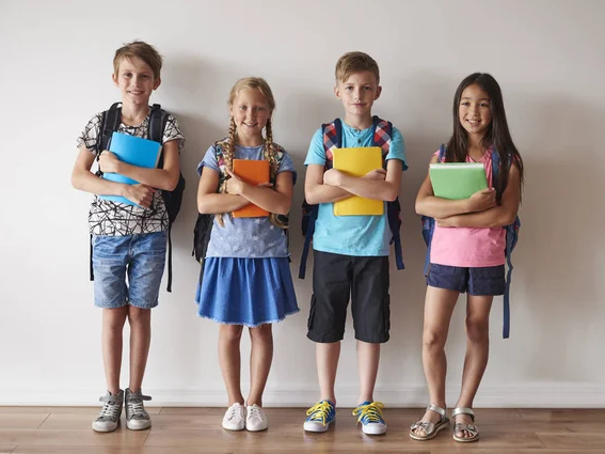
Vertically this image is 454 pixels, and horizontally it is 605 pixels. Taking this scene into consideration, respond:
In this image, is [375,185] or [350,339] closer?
[375,185]

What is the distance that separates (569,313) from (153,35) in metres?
2.00

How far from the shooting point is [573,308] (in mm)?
2619

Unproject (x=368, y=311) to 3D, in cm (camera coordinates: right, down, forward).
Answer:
(24, 30, 232)

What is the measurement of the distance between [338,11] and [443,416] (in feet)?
5.21

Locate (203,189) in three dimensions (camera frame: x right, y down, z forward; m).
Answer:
(-0.35, -0.13, 2.31)

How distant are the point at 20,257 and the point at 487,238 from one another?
181cm

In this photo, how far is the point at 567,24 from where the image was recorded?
8.28 ft

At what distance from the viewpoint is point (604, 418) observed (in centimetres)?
249

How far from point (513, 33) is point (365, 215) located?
3.18 feet

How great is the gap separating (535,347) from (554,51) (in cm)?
119

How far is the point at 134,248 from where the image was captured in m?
2.33

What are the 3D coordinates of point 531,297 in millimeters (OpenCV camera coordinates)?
(935, 287, 2617)

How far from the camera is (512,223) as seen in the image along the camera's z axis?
232 cm

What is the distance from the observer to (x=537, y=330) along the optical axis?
8.60 feet

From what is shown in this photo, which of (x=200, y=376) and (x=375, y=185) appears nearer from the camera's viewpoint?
(x=375, y=185)

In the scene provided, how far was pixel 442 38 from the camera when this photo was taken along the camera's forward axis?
8.29 feet

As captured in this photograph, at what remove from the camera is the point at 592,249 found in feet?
8.56

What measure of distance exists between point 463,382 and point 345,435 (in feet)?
1.58

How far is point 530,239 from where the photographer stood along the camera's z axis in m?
2.60
